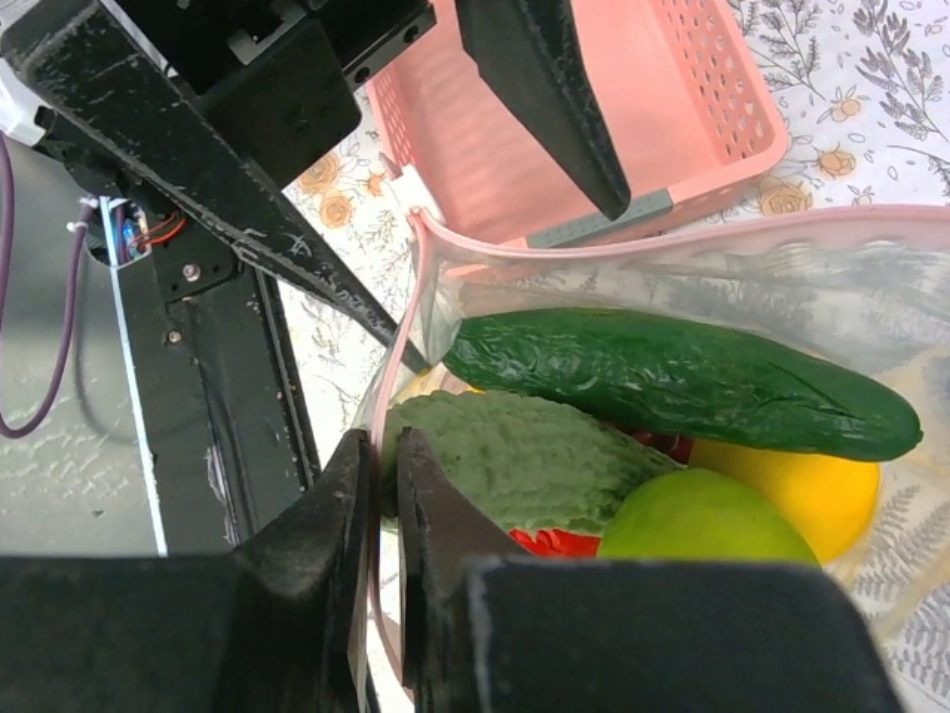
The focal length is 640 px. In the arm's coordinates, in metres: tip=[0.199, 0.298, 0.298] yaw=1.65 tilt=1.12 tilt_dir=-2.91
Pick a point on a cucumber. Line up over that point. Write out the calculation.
Cucumber: pixel (674, 379)
Where the gripper would land: (525, 483)
Error right in the picture ≈ 0.068 m
Error up in the picture ≈ 0.020 m
Picture right, in the arm's axes = (cos(yaw), sin(yaw)) = (cos(1.65), sin(1.65)) = (-0.079, 0.997)
Picture up, in the arm's axes = (-sin(yaw), cos(yaw)) = (-0.997, -0.079)
Move = error right × picture right + error up × picture up = 0.068 × (-0.079, 0.997) + 0.020 × (-0.997, -0.079) = (-0.025, 0.066) m
New position = tip + move = (0.199, 0.298) + (-0.025, 0.066) = (0.174, 0.364) m
Distance to move = √((-0.025)² + 0.066²) = 0.071 m
Already lined up (within 0.02 m)? 0.071 ≥ 0.02, so no
